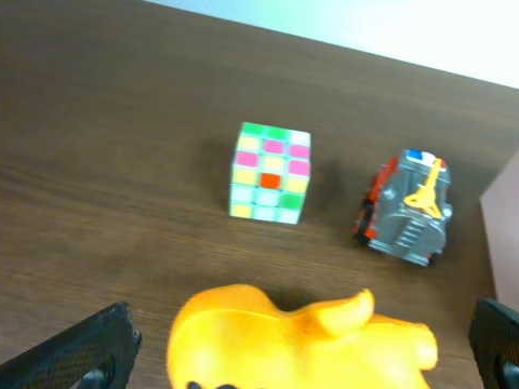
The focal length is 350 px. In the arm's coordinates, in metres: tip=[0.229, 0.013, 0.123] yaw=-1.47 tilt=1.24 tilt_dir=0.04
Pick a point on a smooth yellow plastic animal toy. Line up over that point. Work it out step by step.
Smooth yellow plastic animal toy: pixel (244, 345)
Going straight down, the gripper lands: below the picture
Offset right in the picture ≈ -0.013 m
Offset up in the picture ≈ 0.018 m
Picture right, in the arm's axes = (cos(yaw), sin(yaw)) = (cos(-1.47), sin(-1.47)) = (0.101, -0.995)
Picture up, in the arm's axes = (-sin(yaw), cos(yaw)) = (0.995, 0.101)
Move = offset right × picture right + offset up × picture up = -0.013 × (0.101, -0.995) + 0.018 × (0.995, 0.101) = (0.017, 0.015) m
New position = tip + move = (0.229, 0.013) + (0.017, 0.015) = (0.246, 0.028) m
Length of the move = √(0.017² + 0.015²) = 0.023 m
Already lined up (within 0.02 m)? 0.023 ≥ 0.02, so no
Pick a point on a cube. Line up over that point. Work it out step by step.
Cube: pixel (270, 165)
Going straight down, the gripper lands: below the picture
Offset right in the picture ≈ -0.012 m
Offset up in the picture ≈ 0.151 m
Picture right, in the arm's axes = (cos(yaw), sin(yaw)) = (cos(-1.47), sin(-1.47)) = (0.101, -0.995)
Picture up, in the arm's axes = (-sin(yaw), cos(yaw)) = (0.995, 0.101)
Move = offset right × picture right + offset up × picture up = -0.012 × (0.101, -0.995) + 0.151 × (0.995, 0.101) = (0.149, 0.027) m
New position = tip + move = (0.229, 0.013) + (0.149, 0.027) = (0.378, 0.040) m
Length of the move = √(0.149² + 0.027²) = 0.151 m
Already lined up (within 0.02 m)? 0.151 ≥ 0.02, so no
